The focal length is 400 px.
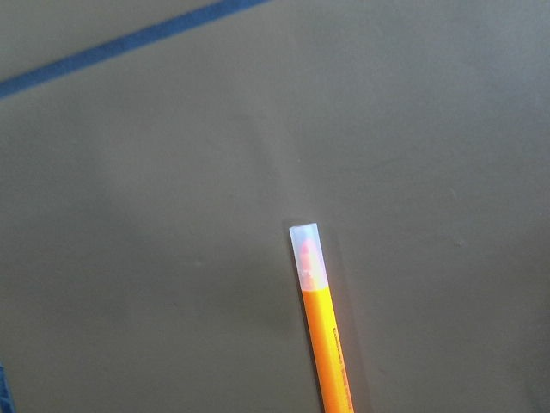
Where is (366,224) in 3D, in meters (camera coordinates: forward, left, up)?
(0.222, -0.050, -0.008)

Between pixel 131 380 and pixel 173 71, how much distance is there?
0.587ft

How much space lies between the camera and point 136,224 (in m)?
0.228

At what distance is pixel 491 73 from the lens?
214 millimetres

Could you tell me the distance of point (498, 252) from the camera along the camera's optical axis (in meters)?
0.219

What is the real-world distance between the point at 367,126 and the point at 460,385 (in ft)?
0.508

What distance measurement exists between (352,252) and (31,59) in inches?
8.31

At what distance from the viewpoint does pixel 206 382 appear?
23.2 cm

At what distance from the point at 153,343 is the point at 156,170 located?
3.93 inches

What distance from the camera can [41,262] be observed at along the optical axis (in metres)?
0.232

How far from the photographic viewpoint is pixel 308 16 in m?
0.217

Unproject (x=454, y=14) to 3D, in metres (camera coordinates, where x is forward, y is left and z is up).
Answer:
(0.213, -0.096, 0.104)

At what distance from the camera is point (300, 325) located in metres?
0.227

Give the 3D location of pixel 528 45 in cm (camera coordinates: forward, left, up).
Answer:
(21.2, -13.5, 8.7)

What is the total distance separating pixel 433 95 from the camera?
0.216 metres

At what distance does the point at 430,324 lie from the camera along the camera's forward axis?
0.223m

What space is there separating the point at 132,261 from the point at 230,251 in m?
0.057

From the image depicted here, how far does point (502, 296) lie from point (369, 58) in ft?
0.490
